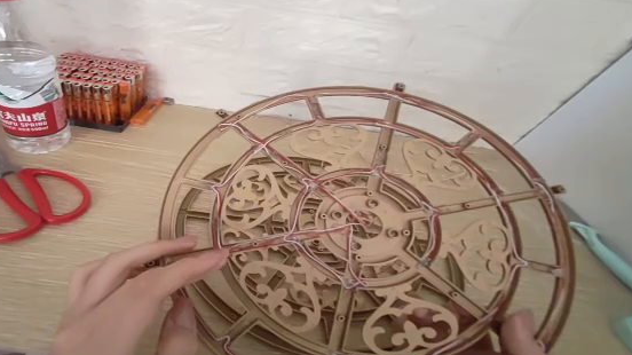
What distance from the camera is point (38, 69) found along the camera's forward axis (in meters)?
0.261

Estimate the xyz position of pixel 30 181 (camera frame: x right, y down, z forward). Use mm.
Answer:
(-276, 9, 305)

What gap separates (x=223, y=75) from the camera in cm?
46.5

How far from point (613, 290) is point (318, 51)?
432 mm

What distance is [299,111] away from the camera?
553 millimetres

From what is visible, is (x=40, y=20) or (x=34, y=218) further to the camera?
(x=40, y=20)

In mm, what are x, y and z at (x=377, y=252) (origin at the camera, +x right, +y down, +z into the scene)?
(36, 62, 261)

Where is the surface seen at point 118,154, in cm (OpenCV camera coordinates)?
(-22.3, -3.1, 37.4)

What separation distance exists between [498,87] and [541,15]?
0.119 meters

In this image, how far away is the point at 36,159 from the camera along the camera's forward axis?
0.330m

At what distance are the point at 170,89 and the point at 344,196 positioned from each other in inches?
14.21

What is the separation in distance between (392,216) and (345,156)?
6.0cm

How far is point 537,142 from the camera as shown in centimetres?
53.3

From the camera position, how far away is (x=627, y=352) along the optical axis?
0.377 m

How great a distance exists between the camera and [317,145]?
263mm

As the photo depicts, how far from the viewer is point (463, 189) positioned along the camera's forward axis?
0.926 feet

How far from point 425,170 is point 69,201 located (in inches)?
12.06

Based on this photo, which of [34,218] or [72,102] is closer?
[34,218]

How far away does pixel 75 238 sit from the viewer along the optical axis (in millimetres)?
285

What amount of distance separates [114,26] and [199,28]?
0.365ft
